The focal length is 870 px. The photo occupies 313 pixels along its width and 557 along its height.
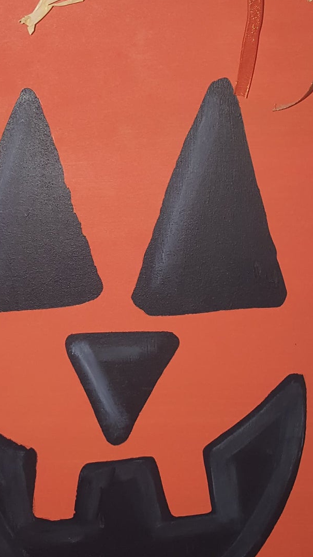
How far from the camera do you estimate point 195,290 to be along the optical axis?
26.8 inches

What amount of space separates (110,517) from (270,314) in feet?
0.68

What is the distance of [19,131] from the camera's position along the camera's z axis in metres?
0.65

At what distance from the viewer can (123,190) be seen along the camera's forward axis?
665 mm

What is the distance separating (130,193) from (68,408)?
0.17m

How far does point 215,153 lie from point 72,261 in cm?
14

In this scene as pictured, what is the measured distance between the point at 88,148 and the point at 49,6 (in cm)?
11

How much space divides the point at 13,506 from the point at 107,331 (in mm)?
165

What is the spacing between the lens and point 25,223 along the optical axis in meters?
0.66

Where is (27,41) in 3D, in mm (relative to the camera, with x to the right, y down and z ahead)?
(-98, -180, 653)

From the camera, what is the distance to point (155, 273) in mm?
673

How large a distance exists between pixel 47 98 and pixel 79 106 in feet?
0.08

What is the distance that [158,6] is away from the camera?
0.67 m

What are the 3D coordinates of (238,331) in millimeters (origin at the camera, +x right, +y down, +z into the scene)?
(65, 42, 697)

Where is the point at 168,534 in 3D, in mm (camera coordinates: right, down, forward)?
(9, 208, 708)

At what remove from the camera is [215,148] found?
675 mm

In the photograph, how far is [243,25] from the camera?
68 centimetres

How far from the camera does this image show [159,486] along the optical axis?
697mm
